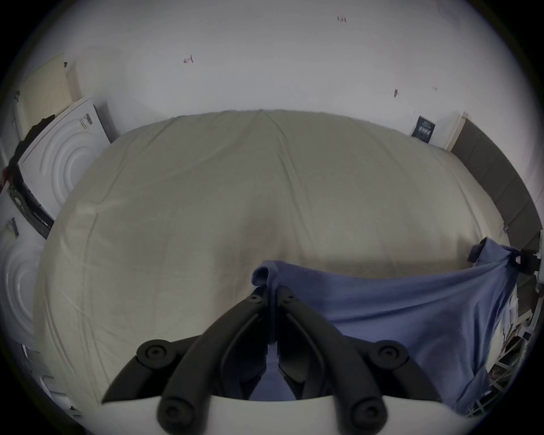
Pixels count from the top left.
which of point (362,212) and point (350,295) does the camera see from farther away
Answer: point (362,212)
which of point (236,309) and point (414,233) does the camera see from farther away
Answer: point (414,233)
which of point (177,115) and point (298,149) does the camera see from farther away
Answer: point (177,115)
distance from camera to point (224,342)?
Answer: 5.1 centimeters
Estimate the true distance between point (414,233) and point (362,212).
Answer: 12.0 centimeters
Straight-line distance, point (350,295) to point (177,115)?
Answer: 98.1 centimeters
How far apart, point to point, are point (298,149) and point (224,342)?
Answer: 37.4 centimeters
